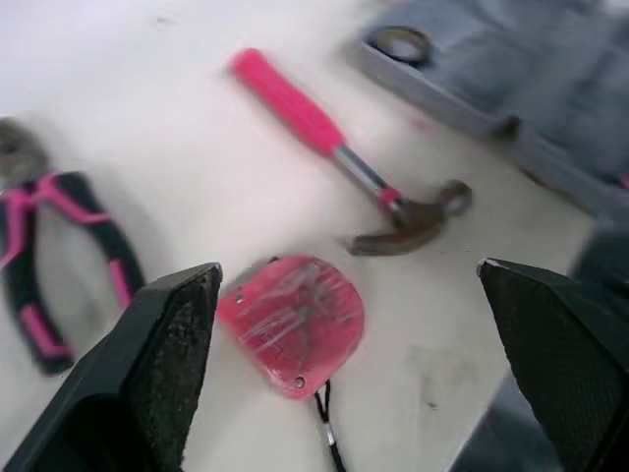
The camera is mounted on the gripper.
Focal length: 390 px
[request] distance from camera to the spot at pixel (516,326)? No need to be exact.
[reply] 9 cm
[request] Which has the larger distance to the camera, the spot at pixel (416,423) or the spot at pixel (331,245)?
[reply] the spot at pixel (331,245)
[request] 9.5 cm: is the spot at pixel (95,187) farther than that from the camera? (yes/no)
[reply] yes
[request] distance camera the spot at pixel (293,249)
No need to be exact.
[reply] 20 cm
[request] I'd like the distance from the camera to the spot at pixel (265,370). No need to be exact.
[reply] 15 cm
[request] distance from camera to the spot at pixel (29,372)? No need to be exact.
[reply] 16 cm
